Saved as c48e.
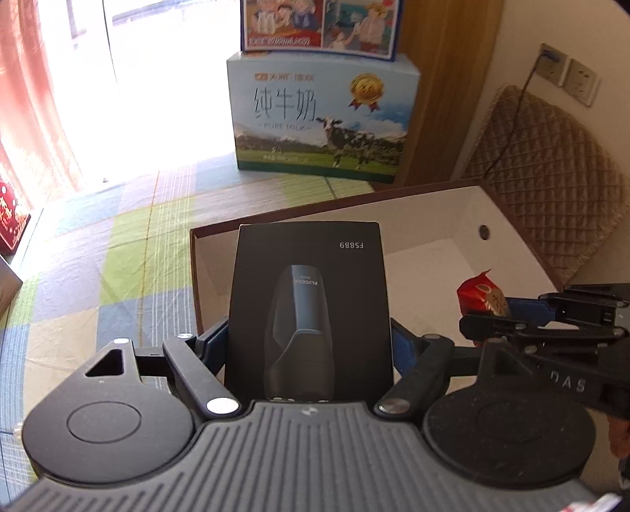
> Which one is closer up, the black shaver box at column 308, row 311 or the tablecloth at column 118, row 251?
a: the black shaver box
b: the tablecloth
a: the black shaver box
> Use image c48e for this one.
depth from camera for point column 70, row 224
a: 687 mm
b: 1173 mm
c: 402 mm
c: 402 mm
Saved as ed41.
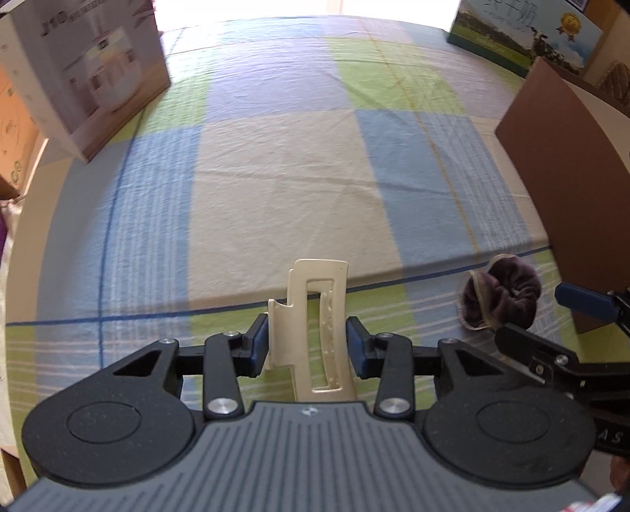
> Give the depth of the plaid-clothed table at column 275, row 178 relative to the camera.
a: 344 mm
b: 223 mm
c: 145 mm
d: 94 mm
b: 223 mm
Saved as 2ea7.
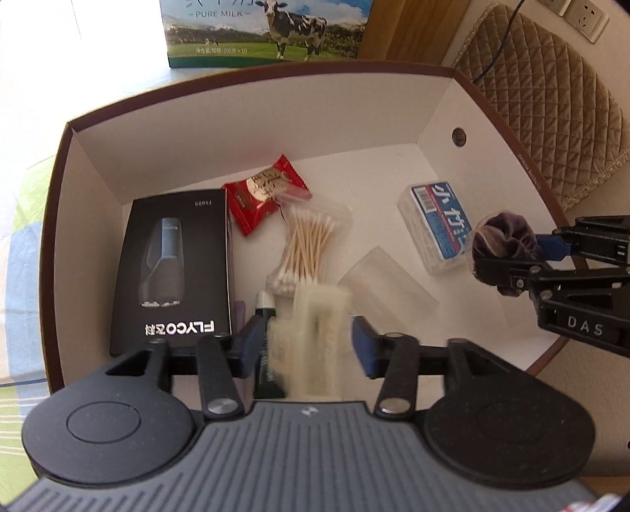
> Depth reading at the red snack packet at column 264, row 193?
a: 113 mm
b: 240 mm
b: 240 mm
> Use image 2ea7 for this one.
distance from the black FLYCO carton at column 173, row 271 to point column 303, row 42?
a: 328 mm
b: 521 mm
a: 328 mm
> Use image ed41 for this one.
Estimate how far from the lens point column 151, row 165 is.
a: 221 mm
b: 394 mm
a: 221 mm
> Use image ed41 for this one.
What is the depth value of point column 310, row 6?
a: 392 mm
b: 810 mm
a: 392 mm
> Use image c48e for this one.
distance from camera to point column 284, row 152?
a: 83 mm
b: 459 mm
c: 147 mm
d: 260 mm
b: 459 mm
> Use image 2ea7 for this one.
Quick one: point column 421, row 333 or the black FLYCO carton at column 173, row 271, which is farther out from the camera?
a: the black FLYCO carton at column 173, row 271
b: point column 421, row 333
b: point column 421, row 333
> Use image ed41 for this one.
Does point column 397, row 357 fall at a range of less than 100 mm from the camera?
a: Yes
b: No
a: Yes
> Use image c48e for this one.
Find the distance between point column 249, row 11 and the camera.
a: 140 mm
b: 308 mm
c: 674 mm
b: 308 mm
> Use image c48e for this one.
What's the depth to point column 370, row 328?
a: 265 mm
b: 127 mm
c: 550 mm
b: 127 mm
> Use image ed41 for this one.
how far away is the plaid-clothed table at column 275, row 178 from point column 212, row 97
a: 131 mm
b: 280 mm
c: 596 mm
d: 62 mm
a: 131 mm
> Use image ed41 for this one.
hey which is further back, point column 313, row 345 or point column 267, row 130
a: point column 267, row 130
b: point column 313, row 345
a: point column 267, row 130
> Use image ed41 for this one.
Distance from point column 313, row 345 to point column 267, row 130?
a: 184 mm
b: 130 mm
a: 184 mm
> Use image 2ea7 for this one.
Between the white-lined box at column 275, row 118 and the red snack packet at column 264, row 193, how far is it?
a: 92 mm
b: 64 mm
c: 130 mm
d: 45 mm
b: 64 mm
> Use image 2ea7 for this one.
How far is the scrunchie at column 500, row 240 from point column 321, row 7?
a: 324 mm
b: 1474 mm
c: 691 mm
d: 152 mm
a: 324 mm
